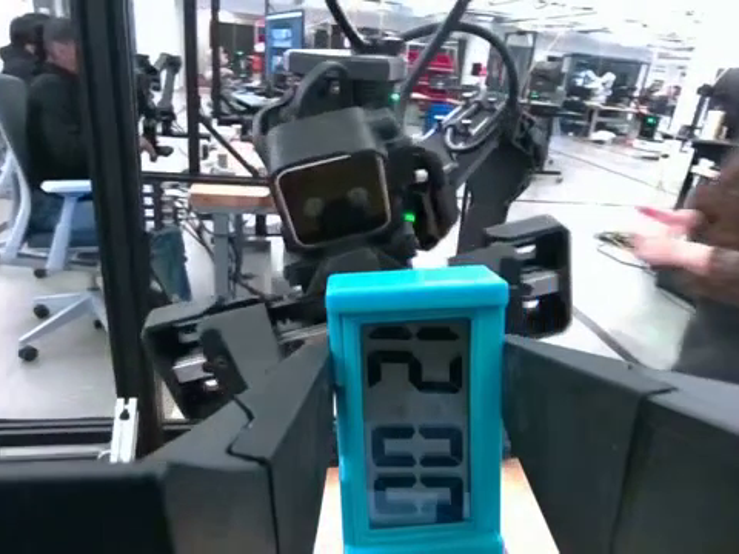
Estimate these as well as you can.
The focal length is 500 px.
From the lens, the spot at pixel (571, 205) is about 15.0 feet away.
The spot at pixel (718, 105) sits 11.7 feet from the camera.
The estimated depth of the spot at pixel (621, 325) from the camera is 9.3 feet.
